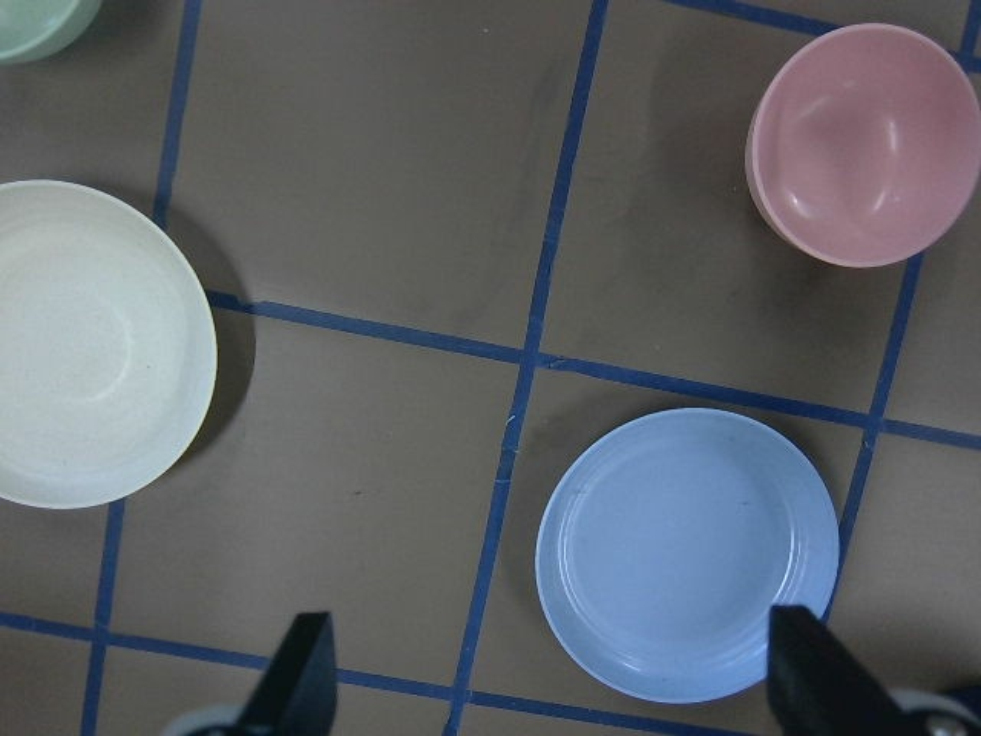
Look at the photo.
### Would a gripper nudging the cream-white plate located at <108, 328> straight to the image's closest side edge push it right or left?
Left.

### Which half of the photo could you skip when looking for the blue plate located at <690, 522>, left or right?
Left.

